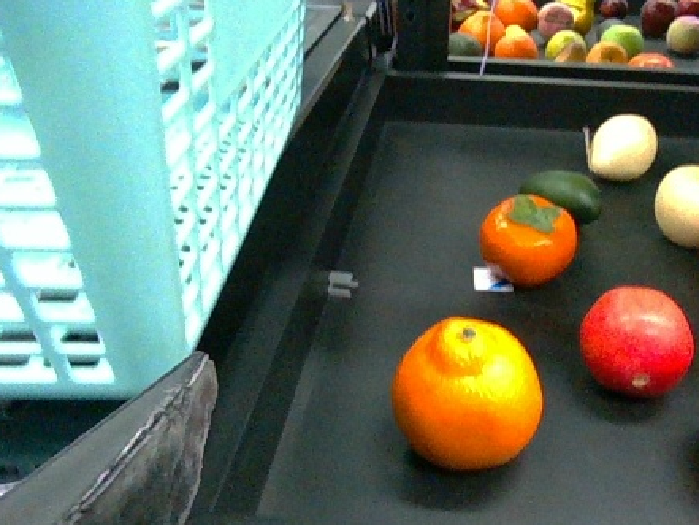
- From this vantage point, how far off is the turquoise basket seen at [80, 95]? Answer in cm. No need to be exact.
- Roughly 18 cm.
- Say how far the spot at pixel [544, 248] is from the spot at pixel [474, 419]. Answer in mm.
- Roughly 242 mm.
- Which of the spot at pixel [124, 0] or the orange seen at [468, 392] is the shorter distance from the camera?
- The spot at pixel [124, 0].
